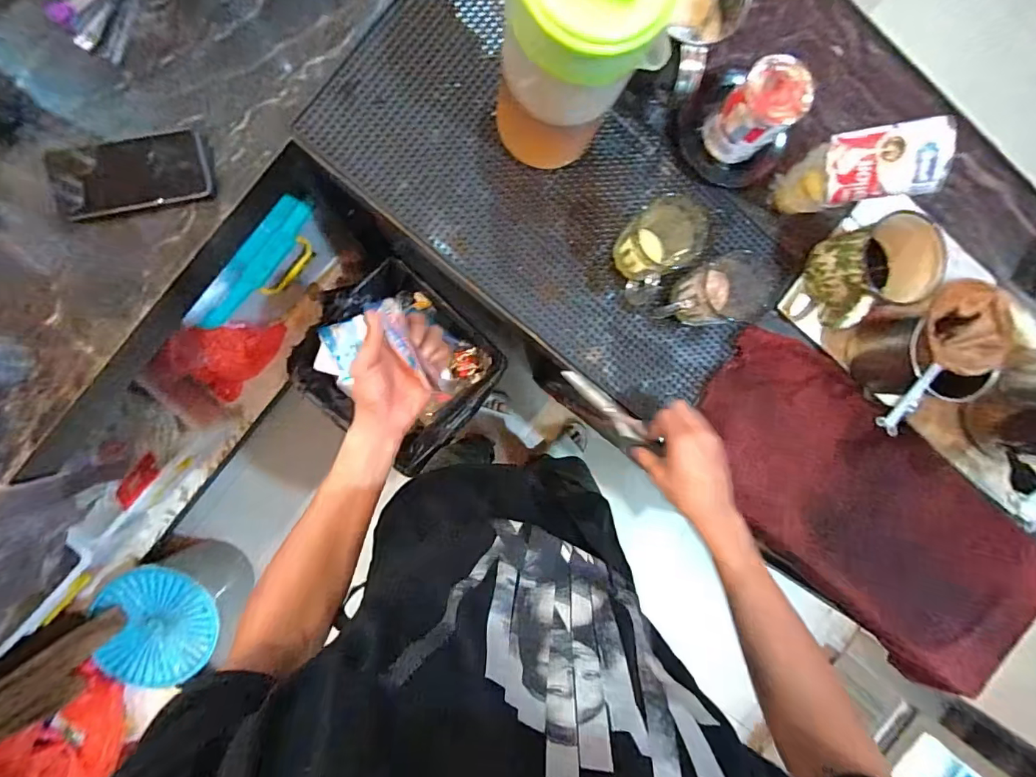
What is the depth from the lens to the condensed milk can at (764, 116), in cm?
55.8
